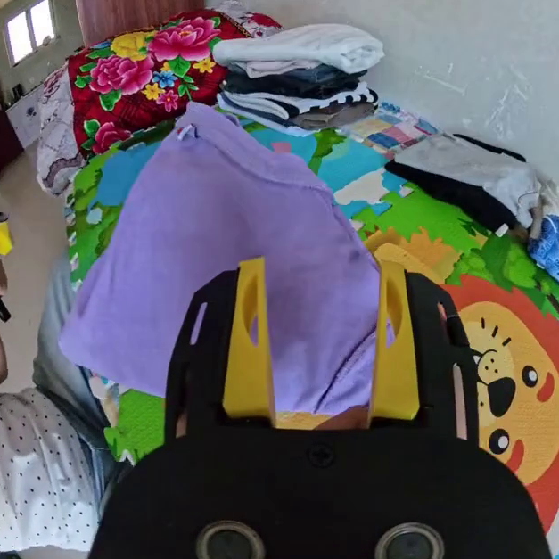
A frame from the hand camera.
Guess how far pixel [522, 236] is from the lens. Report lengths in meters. 0.368 meters.
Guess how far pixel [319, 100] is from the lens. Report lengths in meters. 0.552 meters.
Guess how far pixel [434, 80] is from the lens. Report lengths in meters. 0.519 meters.
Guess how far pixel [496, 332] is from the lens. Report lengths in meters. 0.276 meters.
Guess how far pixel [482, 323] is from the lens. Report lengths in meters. 0.288 meters.
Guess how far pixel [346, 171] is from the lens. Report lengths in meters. 0.505 meters.
